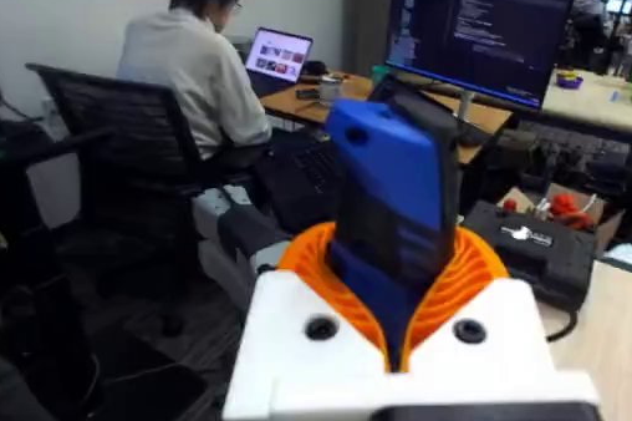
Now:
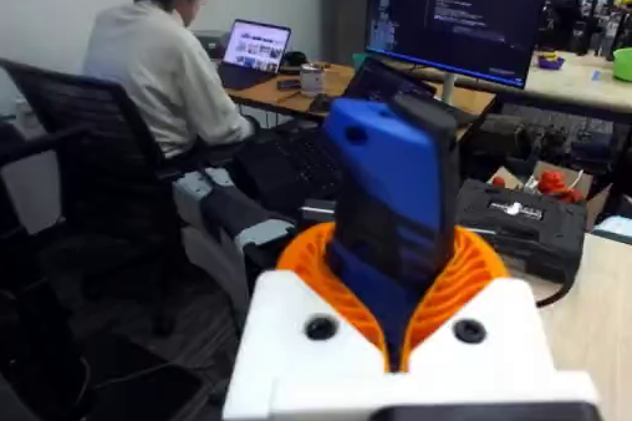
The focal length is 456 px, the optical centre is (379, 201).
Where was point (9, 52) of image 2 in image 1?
[39, 52]
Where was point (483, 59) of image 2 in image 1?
[501, 78]
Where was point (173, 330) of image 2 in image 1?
[182, 331]
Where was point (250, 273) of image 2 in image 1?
hidden
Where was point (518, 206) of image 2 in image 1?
[528, 231]
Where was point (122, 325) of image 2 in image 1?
[133, 323]
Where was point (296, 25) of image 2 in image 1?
[318, 35]
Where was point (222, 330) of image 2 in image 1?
[229, 333]
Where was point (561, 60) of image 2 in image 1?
[580, 79]
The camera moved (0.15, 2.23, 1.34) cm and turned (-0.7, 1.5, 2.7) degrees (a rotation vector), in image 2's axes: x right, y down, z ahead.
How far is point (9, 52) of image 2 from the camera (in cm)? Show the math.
Same point in image 1: (39, 52)
Lens distortion: small
Without the rotation = (39, 52) rotated by (0.7, -1.5, -2.7) degrees = (12, 60)
Shift in y = 60 − 52 = 8 px, too small to triangulate
Depth ≈ 173.8 cm
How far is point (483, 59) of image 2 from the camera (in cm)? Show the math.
Same point in image 1: (501, 78)
Lens distortion: small
Without the rotation = (501, 78) rotated by (0.7, -1.5, -2.7) degrees = (483, 67)
Shift in y = 67 − 59 = 8 px, too small to triangulate
Depth ≈ 146.8 cm
